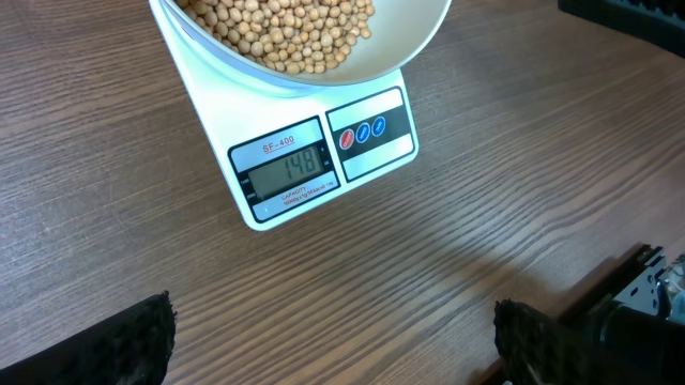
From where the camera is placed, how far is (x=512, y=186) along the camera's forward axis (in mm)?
358

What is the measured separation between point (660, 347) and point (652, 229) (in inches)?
8.06

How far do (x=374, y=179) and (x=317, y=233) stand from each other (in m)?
0.066

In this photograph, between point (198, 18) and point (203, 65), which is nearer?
point (198, 18)

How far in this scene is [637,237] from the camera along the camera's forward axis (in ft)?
1.507

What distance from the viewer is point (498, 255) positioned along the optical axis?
0.355 m

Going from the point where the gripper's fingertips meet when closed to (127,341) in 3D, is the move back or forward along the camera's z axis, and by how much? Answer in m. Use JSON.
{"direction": "back", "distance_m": 0.019}

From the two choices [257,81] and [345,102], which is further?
[345,102]

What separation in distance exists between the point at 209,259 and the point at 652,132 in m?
0.565

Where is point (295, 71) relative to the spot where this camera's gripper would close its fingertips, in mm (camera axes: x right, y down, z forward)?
(-28, -107, 112)

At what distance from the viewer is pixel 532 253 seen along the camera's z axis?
37.7 centimetres

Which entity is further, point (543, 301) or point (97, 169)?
point (543, 301)

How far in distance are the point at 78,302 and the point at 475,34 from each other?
37.8 centimetres

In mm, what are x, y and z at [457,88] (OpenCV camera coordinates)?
(105, -97, 321)

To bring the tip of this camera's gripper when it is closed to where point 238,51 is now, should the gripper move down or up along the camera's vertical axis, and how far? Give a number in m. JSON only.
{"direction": "up", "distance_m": 0.112}

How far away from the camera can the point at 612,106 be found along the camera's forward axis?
0.421 meters

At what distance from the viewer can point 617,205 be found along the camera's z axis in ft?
1.430

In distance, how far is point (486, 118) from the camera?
33.8 cm

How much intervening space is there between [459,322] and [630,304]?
9.40 inches

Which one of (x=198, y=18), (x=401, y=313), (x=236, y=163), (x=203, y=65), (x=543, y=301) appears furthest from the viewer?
(x=543, y=301)

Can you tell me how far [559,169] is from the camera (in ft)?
1.267

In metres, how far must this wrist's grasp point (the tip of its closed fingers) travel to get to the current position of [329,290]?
0.191

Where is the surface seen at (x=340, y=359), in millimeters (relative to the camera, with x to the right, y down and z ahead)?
(-2, 139, 289)

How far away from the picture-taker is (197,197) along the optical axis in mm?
236

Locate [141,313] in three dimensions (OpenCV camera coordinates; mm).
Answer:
(-48, 28, 81)

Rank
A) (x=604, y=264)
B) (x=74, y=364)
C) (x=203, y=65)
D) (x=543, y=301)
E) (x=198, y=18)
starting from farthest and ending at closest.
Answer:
(x=604, y=264) > (x=543, y=301) > (x=203, y=65) > (x=198, y=18) > (x=74, y=364)

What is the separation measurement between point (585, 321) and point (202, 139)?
1.430ft
